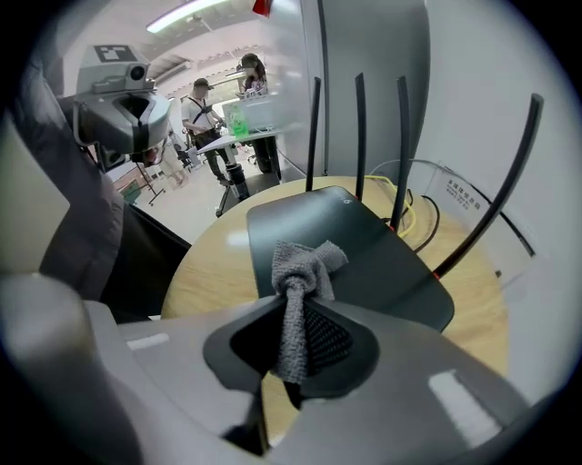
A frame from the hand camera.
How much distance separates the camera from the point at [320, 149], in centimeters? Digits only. 36.0
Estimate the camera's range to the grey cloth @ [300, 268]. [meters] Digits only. 0.109
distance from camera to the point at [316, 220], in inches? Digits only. 7.1
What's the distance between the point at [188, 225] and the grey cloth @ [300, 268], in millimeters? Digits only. 1989
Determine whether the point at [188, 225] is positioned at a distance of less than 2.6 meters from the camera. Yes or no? yes
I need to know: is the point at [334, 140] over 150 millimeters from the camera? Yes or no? yes
